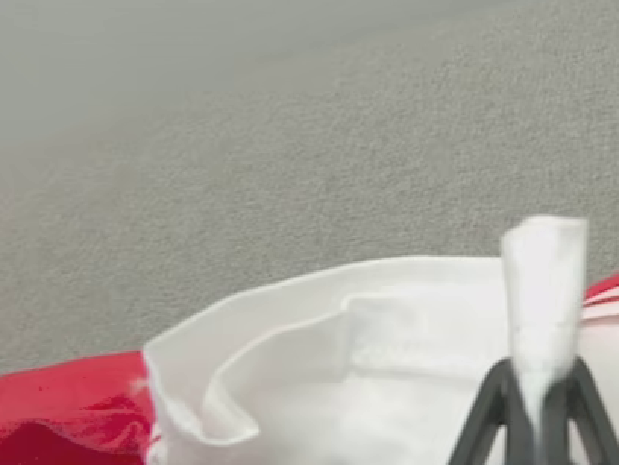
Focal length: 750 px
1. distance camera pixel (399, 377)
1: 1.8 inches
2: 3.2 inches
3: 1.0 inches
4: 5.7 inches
4
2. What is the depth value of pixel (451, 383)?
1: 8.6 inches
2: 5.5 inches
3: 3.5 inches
2
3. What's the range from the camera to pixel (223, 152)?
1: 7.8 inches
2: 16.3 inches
2
